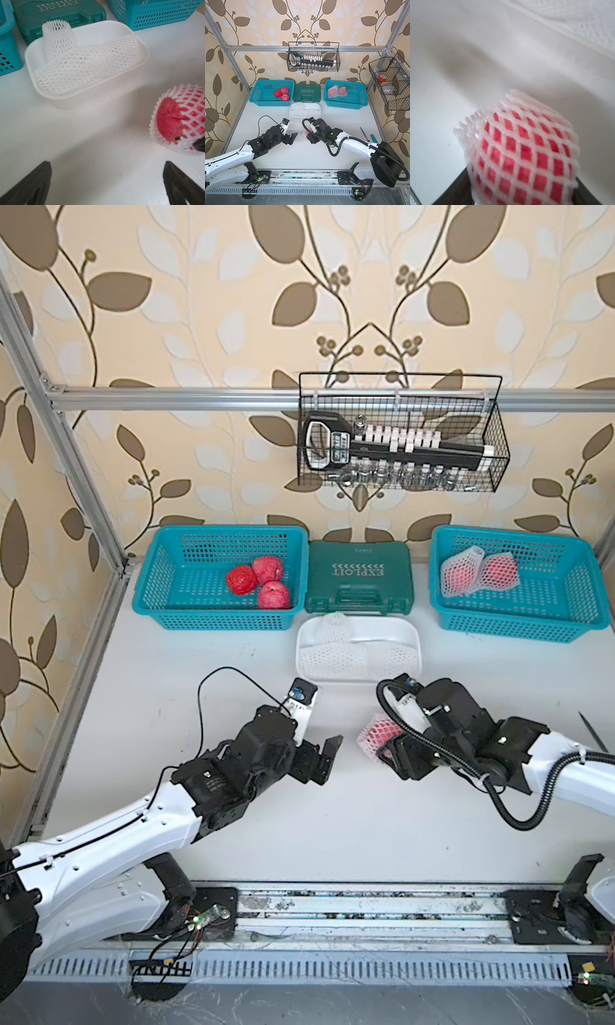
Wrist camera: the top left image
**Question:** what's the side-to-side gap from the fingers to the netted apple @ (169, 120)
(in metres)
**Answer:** 0.085 metres right.

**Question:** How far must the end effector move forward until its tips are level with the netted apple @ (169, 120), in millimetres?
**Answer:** Approximately 68 millimetres.

